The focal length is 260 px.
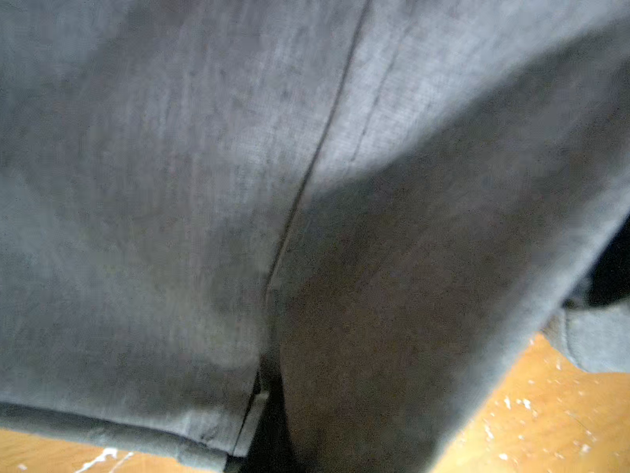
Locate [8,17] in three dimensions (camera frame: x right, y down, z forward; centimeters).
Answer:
(-9.9, -6.6, 7.7)

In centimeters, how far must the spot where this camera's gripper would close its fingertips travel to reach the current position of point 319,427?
2.1

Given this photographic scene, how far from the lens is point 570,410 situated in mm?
285

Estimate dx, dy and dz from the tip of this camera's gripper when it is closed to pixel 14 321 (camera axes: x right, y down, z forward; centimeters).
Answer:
(-12.1, -1.6, 0.8)

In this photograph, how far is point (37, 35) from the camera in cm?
8.1

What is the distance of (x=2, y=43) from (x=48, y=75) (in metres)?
0.02

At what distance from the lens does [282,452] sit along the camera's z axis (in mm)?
66

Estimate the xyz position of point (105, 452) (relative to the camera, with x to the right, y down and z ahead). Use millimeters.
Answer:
(-113, 109, 134)

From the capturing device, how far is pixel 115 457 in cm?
13.6

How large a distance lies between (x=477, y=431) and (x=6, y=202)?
34.2 cm

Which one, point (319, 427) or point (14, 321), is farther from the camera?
point (14, 321)

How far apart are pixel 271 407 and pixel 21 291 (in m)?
0.11

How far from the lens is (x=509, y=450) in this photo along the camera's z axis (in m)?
0.26

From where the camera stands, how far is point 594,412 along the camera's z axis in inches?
11.84

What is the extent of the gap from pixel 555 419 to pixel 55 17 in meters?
0.44

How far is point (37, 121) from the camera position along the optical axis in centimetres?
8.5

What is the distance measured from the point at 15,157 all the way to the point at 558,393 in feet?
1.40

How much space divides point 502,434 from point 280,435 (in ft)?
0.93

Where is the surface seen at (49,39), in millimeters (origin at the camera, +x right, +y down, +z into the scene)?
(-90, -62, 82)

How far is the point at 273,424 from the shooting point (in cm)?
7.1

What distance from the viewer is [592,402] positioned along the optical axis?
296 millimetres
